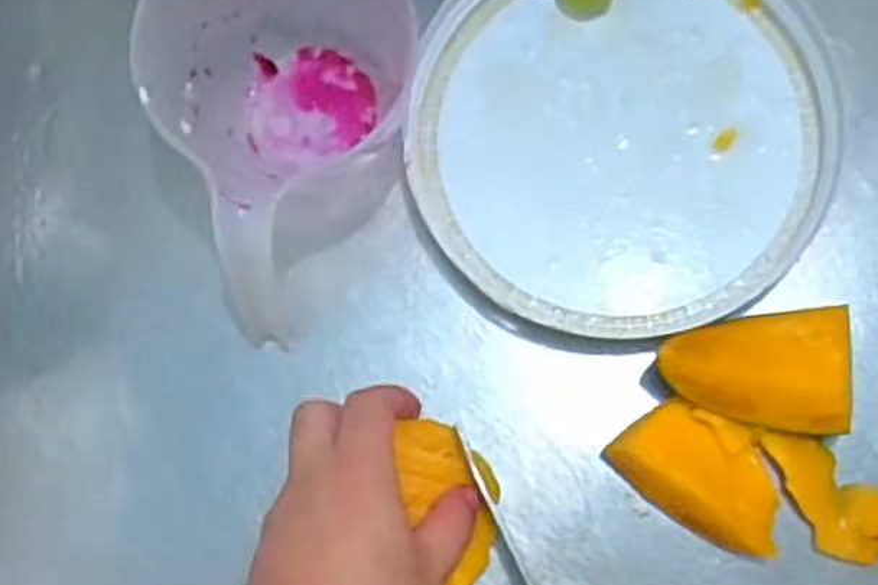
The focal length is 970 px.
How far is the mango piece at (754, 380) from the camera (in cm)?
45.2
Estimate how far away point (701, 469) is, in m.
0.441
